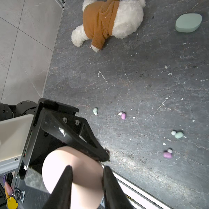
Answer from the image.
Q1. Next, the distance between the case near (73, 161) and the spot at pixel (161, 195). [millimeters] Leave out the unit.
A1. 394

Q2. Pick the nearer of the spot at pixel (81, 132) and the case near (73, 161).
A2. case near (73, 161)

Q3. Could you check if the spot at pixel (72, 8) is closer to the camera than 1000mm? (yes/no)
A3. Yes

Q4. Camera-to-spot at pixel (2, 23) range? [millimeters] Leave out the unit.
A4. 483

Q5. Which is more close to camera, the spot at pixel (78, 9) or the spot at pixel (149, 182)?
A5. spot at pixel (149, 182)

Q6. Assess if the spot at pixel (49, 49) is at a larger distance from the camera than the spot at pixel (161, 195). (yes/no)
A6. Yes

